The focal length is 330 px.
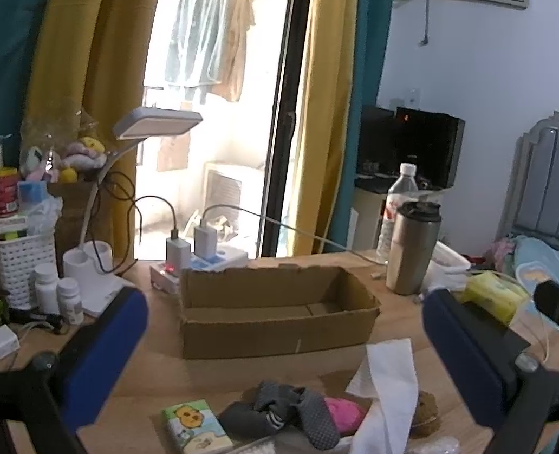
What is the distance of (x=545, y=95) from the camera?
5.046ft

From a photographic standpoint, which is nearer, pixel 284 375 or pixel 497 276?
pixel 284 375

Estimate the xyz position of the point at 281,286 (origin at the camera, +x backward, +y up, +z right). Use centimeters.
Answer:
(-51.0, -9.3, 0.4)

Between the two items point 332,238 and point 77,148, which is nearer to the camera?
point 77,148

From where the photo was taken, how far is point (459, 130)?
1741mm

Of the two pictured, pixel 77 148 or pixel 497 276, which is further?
pixel 497 276

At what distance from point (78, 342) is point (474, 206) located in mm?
2396

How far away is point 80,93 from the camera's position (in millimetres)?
506

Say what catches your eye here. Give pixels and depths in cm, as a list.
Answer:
- lamp (154,124): 33.0 cm
- pink sock (345,412): 29.1 cm
- white paper towel (384,410): 28.0 cm
- tissue pack (198,427): 26.3 cm

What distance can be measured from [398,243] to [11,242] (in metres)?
0.613

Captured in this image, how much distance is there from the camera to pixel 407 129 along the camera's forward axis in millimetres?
1919

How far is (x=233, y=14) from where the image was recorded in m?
1.520

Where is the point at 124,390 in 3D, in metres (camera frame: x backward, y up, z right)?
(-0.311, -0.187, -0.172)

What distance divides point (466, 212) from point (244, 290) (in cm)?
207.3

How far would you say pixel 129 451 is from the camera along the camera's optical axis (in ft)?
0.782

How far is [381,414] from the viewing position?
27.7 cm

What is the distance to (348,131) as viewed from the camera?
1.261 meters

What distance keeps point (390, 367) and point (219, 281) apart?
26.7cm
